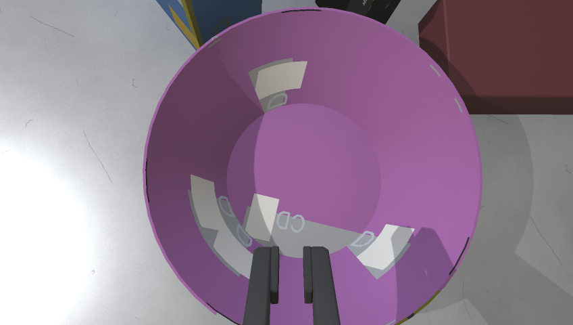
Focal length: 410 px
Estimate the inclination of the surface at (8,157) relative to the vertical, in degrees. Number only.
90

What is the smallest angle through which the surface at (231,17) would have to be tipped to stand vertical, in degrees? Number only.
0

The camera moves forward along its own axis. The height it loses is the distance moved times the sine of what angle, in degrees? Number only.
80

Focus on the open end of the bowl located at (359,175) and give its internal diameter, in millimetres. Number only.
140

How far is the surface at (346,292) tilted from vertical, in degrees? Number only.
34

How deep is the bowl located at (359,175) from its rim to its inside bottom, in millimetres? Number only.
45

